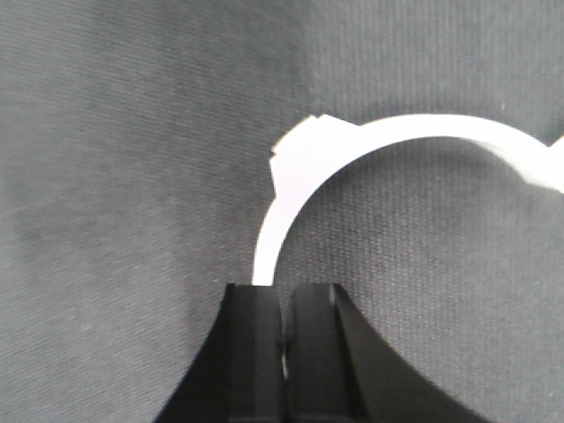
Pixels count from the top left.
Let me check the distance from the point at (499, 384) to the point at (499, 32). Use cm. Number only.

13.4

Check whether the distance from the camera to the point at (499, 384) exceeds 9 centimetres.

Yep

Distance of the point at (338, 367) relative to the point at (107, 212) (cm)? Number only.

11.9

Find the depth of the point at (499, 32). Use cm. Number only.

15.1

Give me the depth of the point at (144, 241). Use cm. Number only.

17.0

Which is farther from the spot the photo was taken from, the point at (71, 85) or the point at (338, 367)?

point at (71, 85)

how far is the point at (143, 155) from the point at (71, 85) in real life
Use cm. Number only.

3.5

